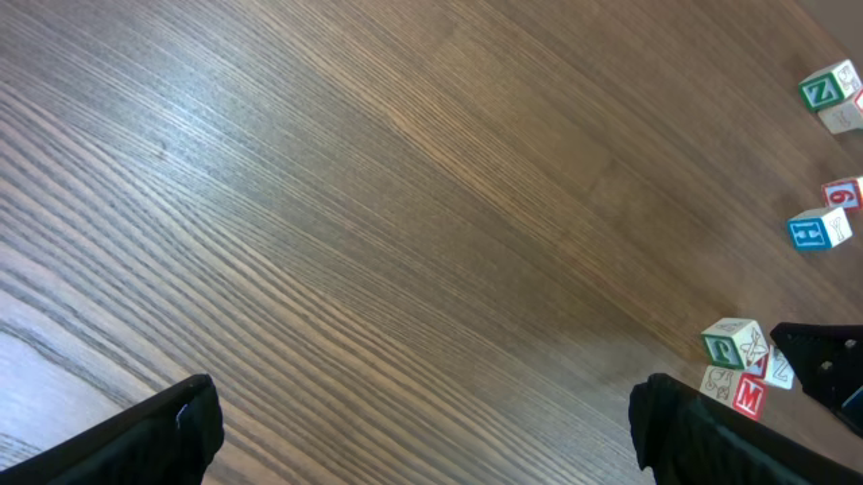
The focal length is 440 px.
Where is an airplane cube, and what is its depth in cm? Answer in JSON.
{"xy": [819, 228], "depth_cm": 38.8}
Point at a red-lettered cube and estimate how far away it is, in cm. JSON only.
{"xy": [840, 193], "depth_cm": 41.6}
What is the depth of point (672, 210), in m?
0.37
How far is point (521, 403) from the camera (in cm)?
31.6
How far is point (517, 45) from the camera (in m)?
0.34
